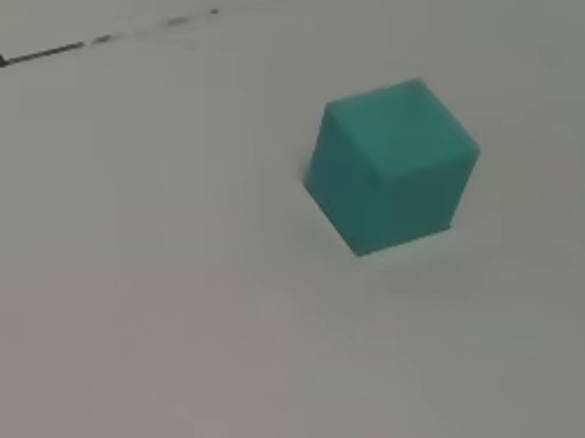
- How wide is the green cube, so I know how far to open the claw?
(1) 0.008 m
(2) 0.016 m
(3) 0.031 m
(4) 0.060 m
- 4
